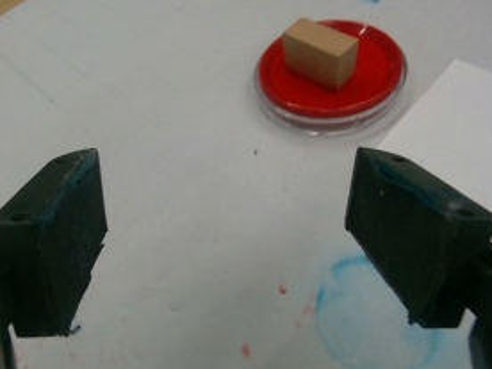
Judging from the image, how far is the small tan block at (321,49) from the round red dish at (291,91)?
A) 28 mm B) 14 mm
A
The length of the small tan block is what?
A) 11 mm B) 6 mm C) 20 mm D) 39 mm
D
